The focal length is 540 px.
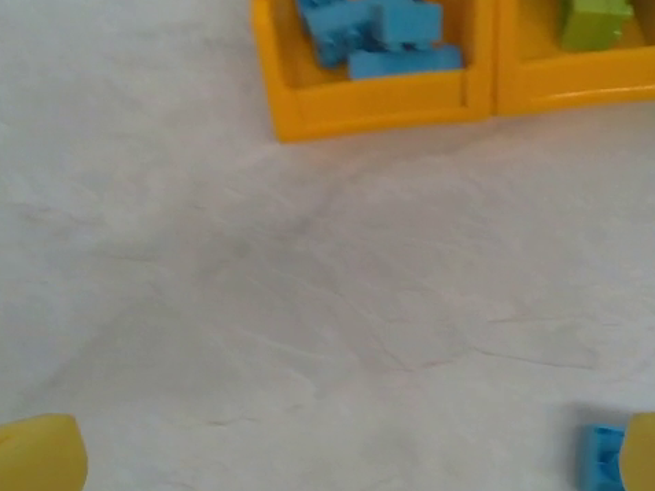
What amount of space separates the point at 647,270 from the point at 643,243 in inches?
0.62

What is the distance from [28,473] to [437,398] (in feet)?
0.711

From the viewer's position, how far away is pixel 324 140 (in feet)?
1.075

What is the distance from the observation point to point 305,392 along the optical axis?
0.908 feet

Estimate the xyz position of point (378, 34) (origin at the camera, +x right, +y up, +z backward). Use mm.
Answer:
(29, 120, -305)

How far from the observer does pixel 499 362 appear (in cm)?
27.1

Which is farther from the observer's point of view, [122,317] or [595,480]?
[122,317]

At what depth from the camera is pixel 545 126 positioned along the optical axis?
315mm

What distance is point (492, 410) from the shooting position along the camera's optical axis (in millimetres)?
264

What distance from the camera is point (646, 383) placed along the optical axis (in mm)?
260

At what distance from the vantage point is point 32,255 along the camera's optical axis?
32.2cm

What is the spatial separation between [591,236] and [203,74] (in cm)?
25.9

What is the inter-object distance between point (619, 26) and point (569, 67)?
0.204ft

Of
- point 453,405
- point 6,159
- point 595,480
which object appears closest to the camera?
point 595,480

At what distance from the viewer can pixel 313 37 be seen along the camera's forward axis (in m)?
0.319

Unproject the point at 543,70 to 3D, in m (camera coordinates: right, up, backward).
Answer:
(0.114, 0.092, -0.278)

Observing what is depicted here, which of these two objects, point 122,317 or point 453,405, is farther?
point 122,317

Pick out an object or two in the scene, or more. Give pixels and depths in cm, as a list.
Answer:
- loose blue brick (602, 462): 23.2 cm
